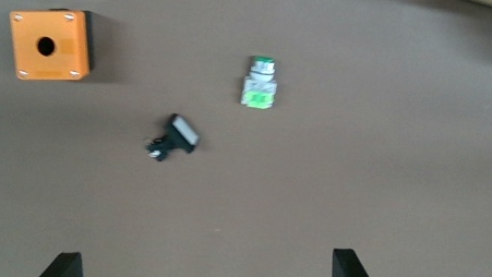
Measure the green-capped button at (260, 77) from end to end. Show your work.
Real size ≈ 6.6 cm
Opposite edges: (256, 108), (264, 57)
Apparent size = √((264 - 256)² + (108 - 57)²) = 52 px
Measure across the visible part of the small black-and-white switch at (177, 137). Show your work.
Real size ≈ 6.5 cm
Opposite edges: (159, 160), (189, 124)
Apparent size = √((189 - 159)² + (160 - 124)²) = 47 px
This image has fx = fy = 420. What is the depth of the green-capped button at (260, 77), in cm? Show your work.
Distance from the camera = focal length · real size / apparent size = 420 · 6.6 / 52 = 53.3 cm
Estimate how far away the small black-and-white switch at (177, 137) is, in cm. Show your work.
Distance from the camera = focal length · real size / apparent size = 420 · 6.5 / 47 = 58.1 cm
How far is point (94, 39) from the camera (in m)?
0.534
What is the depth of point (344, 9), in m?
0.542
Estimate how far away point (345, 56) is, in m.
0.558
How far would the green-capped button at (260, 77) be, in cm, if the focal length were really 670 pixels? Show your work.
Distance from the camera = focal length · real size / apparent size = 670 · 6.6 / 52 = 85.0 cm
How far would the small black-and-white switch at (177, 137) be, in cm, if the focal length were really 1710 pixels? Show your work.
Distance from the camera = focal length · real size / apparent size = 1710 · 6.5 / 47 = 236.5 cm
